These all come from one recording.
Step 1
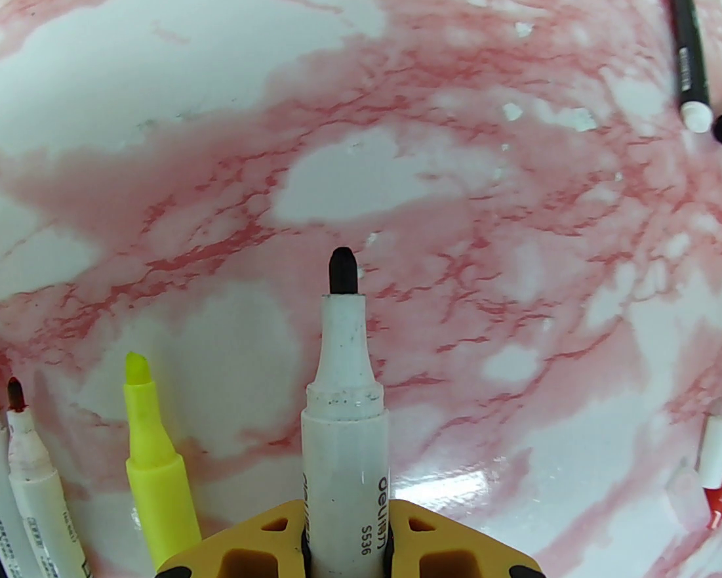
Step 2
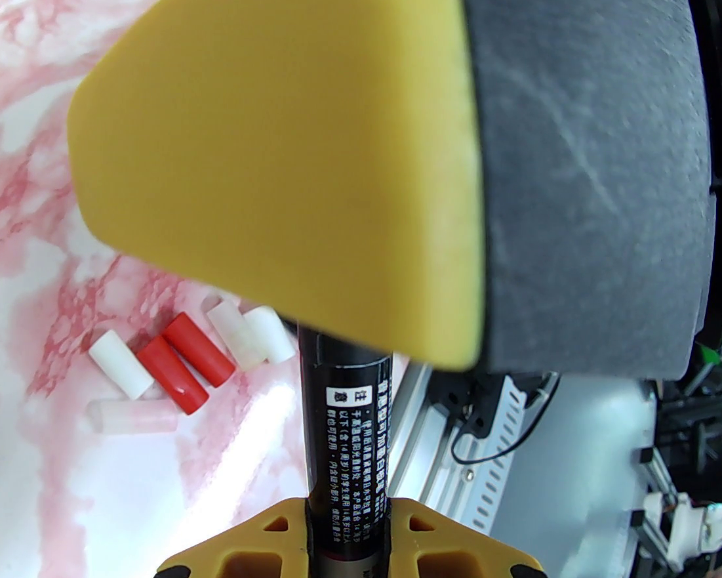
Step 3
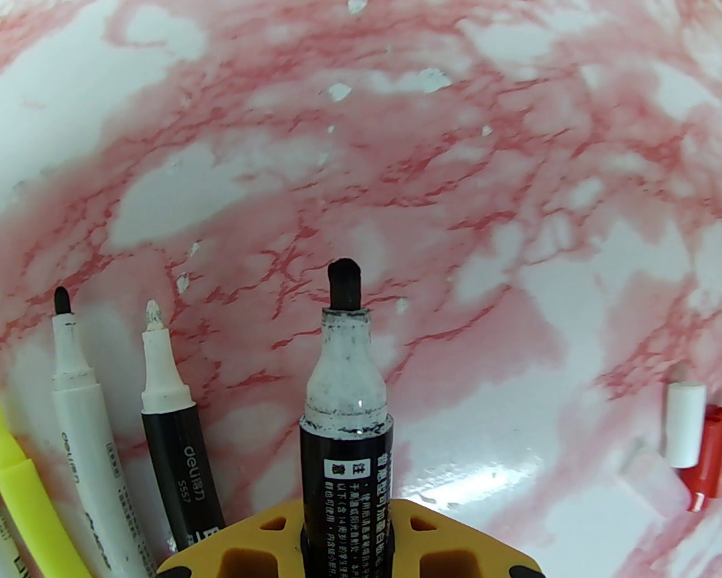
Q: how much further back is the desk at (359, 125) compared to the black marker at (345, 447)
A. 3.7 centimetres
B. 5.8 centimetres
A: B
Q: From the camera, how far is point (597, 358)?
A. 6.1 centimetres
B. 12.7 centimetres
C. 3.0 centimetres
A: B
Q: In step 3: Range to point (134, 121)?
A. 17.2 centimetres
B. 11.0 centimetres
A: B
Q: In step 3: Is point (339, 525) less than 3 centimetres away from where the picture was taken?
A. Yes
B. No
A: B
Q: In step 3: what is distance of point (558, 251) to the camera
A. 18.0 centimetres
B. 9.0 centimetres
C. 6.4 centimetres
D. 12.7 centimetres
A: D
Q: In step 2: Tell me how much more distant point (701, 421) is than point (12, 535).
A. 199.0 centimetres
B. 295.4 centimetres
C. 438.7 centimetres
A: A
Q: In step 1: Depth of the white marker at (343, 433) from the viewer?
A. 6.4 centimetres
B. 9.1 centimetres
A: A
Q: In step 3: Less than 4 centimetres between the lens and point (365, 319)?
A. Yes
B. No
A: B
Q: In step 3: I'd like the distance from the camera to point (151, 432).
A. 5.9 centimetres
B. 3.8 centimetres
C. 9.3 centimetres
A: C
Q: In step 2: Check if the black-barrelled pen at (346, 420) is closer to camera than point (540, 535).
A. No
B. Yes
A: B
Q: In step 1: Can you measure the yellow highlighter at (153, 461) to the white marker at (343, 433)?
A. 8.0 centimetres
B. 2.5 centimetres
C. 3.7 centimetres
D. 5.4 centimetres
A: D
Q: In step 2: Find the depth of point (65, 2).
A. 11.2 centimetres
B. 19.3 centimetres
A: B
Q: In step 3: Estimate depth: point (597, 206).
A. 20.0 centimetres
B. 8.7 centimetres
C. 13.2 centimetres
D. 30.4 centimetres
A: C
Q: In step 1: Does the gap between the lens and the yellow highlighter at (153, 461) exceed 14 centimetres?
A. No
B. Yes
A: A
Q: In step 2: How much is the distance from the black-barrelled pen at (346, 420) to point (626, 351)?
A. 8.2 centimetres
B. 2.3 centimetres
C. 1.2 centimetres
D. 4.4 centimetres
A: D
